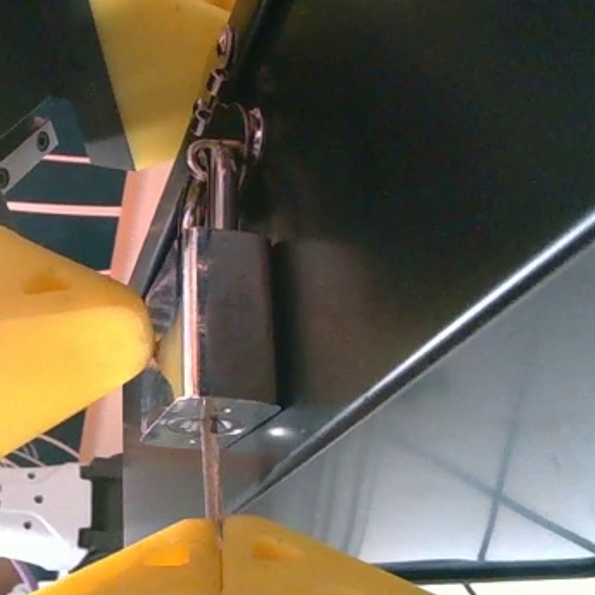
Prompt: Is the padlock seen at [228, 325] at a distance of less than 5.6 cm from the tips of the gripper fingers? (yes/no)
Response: Yes.

